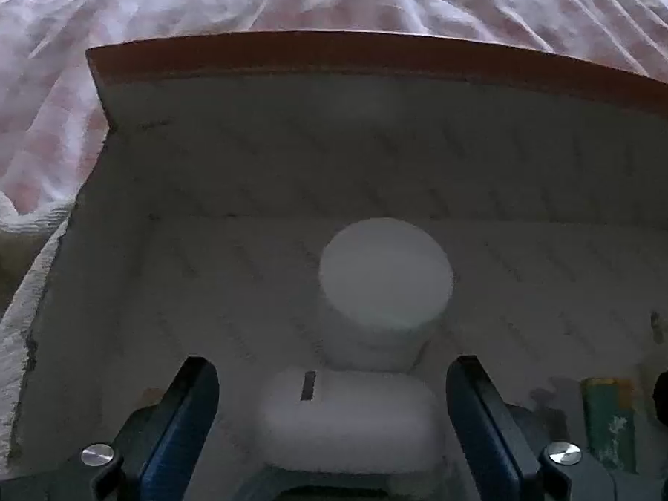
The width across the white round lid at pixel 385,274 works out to 4.0 cm.
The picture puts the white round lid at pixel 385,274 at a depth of 13.5 cm.
